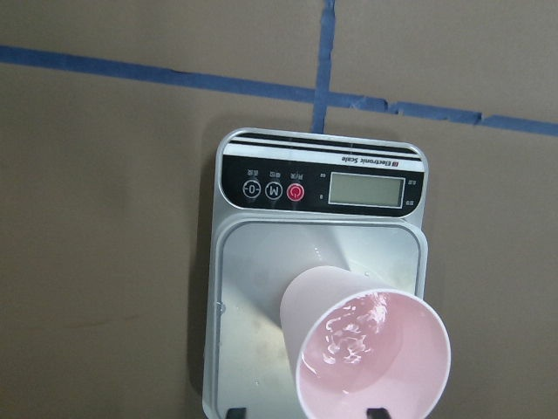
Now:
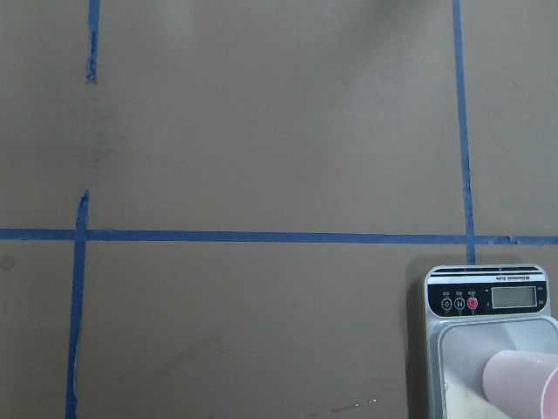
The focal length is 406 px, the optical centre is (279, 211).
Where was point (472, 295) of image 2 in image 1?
[298, 180]
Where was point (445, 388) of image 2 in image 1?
[222, 311]
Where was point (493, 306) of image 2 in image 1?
[330, 201]
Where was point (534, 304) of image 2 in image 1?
[399, 204]
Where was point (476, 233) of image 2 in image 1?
[332, 88]
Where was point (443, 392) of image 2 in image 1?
[217, 315]
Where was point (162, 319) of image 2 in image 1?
out of view
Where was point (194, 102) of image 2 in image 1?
out of view
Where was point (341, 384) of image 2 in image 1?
[79, 289]
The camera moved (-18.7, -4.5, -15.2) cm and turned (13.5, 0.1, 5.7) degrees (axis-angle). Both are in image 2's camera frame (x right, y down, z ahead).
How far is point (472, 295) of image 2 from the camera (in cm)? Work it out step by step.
In image 1: (298, 180)
Lens distortion: small
Corrected for the turn = (298, 180) rotated by (-13.5, -0.1, -5.7) degrees = (299, 274)
Disparity in x = 299 - 472 = -173 px
Pixels from centre = 299 - 279 = 20 px
Depth = (focal length * move right - pixels from centre * move ahead) / disparity = (406 * (-18.7) - 20 * (-15.2)) / (-173) = (-7592.2 - (-304)) / (-173) = -7288.2 / (-173) = 42.1 cm
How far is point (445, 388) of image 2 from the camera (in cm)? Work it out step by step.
In image 1: (222, 311)
Lens distortion: small
Corrected for the turn = (222, 311) rotated by (-13.5, -0.1, -5.7) degrees = (232, 427)
Disparity in x = 232 - 445 = -213 px
Pixels from centre = 232 - 279 = -47 px
Depth = (focal length * move right - pixels from centre * move ahead) / disparity = (406 * (-18.7) - (-47) * (-15.2)) / (-213) = (-7592.2 - 714.4) / (-213) = -8306.6 / (-213) = 39.0 cm
